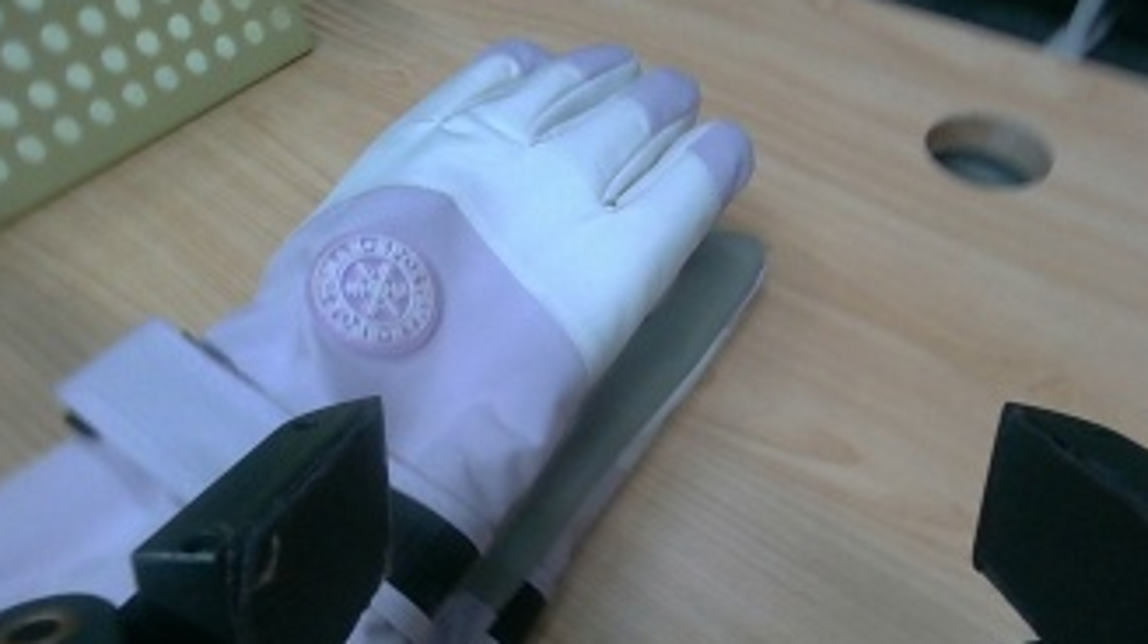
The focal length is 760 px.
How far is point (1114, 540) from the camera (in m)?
0.072
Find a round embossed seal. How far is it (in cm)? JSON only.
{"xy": [376, 292], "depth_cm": 17.1}
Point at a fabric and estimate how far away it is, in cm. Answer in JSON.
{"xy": [467, 278], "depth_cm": 18.2}
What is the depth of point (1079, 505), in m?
0.077
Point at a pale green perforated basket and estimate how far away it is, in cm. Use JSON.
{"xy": [29, 82], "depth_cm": 28.0}
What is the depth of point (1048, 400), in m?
0.238
